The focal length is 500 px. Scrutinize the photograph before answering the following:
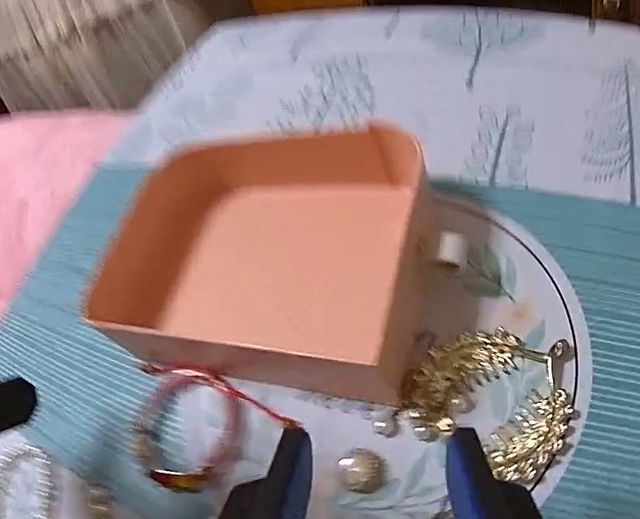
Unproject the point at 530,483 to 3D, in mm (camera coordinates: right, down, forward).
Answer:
(81, 87, 168)

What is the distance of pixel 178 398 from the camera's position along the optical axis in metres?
0.250

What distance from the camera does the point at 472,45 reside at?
0.342 meters

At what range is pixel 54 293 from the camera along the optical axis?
13.66 inches

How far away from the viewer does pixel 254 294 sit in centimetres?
26.8

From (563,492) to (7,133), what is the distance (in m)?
1.221

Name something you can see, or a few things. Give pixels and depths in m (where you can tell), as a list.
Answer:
- pearl stud [363,470]: 0.194 m
- red cord bracelet [186,432]
- empty pink box [288,274]: 0.268 m

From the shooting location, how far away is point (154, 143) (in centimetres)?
41.1

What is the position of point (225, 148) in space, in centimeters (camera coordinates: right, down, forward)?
(-5.8, -6.8, 29.3)

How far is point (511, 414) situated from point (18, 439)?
0.308 metres

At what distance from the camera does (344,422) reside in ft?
0.694

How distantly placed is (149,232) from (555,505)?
26.5cm

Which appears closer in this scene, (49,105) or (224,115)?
(224,115)

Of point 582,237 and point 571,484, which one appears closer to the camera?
point 571,484

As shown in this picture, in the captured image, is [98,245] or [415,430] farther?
[98,245]

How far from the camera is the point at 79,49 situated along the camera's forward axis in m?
1.422

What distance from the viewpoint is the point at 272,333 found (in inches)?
9.82

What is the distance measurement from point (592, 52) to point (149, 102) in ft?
1.309
